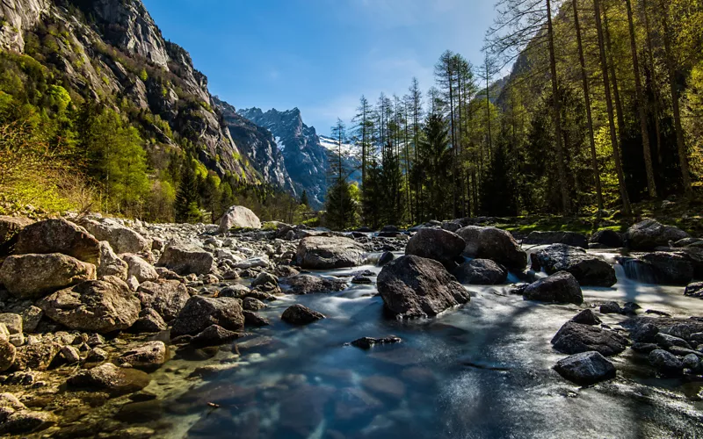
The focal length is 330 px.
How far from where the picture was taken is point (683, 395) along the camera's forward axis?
319 cm

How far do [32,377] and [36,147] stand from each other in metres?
6.27

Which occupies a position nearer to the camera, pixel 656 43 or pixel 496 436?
pixel 496 436

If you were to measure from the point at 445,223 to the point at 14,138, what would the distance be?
60.4 feet

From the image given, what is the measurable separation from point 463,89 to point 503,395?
3145 cm

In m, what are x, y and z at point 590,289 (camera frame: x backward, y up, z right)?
(-7.69, -1.64, 5.61)

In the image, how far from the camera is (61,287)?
5113 millimetres

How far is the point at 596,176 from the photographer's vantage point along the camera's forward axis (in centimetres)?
1591

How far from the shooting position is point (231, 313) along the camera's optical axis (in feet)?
18.1

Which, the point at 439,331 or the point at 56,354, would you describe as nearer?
the point at 56,354

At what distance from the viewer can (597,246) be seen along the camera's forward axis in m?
11.7

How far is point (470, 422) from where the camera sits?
3066 mm

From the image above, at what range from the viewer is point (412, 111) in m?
35.3

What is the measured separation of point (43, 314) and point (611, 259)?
12764 mm

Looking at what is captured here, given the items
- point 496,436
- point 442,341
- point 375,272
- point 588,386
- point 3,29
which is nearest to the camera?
point 496,436

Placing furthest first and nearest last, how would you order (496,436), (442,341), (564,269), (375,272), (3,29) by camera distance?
(3,29) > (375,272) > (564,269) > (442,341) > (496,436)

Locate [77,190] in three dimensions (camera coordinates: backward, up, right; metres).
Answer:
(-14.78, 1.29, -12.33)

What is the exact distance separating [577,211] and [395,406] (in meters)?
23.4

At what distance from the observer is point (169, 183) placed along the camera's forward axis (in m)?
57.4

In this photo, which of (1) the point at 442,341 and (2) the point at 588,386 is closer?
(2) the point at 588,386

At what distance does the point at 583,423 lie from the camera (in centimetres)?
291

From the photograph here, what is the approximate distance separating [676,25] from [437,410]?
68.1 ft

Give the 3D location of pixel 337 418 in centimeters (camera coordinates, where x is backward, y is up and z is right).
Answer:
(-320, -194, -13)
